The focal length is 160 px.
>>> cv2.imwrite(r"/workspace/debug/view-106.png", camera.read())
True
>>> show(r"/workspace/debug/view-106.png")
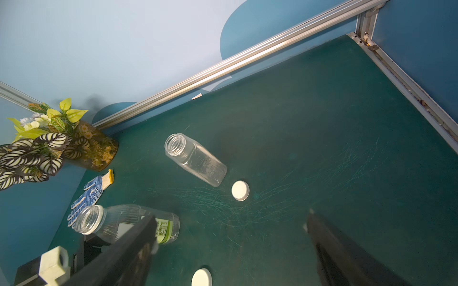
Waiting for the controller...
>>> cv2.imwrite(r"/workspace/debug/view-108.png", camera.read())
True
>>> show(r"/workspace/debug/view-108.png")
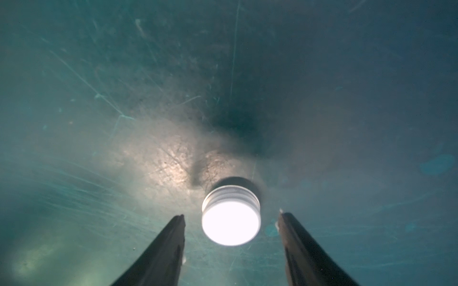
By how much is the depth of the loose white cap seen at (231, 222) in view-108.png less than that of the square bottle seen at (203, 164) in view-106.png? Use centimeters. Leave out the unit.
23.4
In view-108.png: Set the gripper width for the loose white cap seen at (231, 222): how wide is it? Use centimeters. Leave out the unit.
3.7
